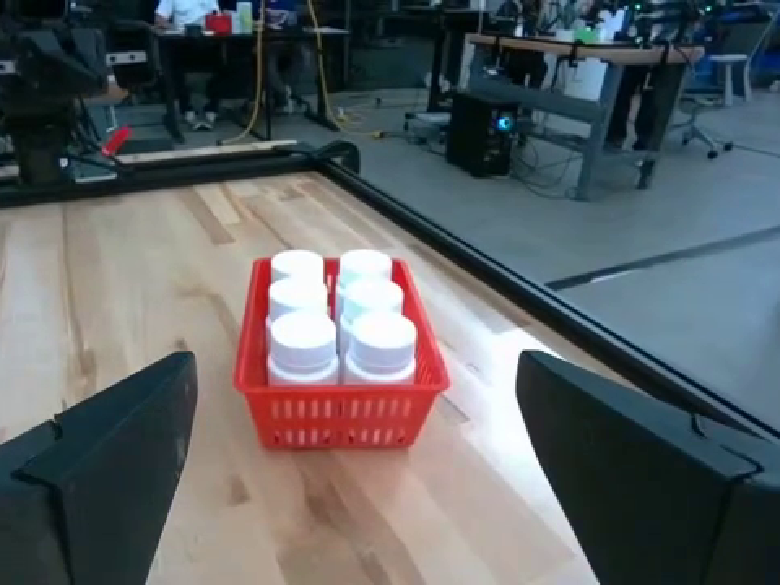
Query: How far must you still advance to be level with the basket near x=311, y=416 in cm? Answer in a sentence.
Result: Along the gripper's pointing direction, the basket lies ahead of the fingertips by 15.1 cm.
Query: How far must you still advance to be level with the pill bottle near x=372, y=294 in cm? Answer in a sentence.
Result: Along the gripper's pointing direction, the pill bottle near x=372, y=294 lies ahead of the fingertips by 20.5 cm.
Query: Please state the horizontal and vertical adjustment that aligns the gripper's axis with the basket. [cm] Answer in a sentence.
Result: You point straight at the basket after moving 1.6 cm to the left and 11.2 cm down.
Query: What side-to-side motion aligns the claw with the pill bottle near x=372, y=294 in cm? Answer in a sentence.
Result: Lining my fingers up with the pill bottle near x=372, y=294 takes a sideways move of 2.1 cm to the right.
